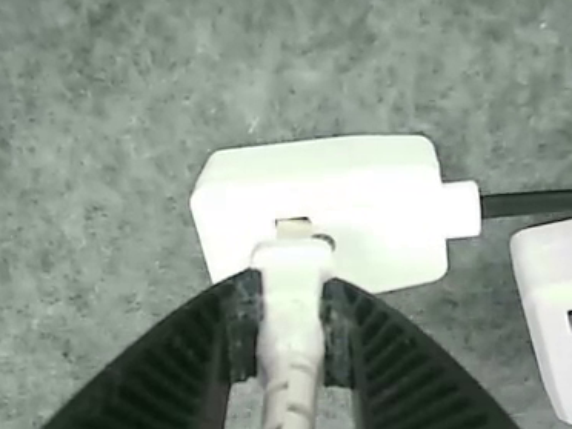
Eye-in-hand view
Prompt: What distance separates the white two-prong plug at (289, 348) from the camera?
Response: 0.117 m

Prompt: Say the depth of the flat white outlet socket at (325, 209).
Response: 0.134 m

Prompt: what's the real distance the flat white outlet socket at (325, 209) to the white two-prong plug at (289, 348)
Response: 0.030 m

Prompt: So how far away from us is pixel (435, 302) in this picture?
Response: 0.162 m

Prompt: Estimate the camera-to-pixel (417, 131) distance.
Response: 0.141 m

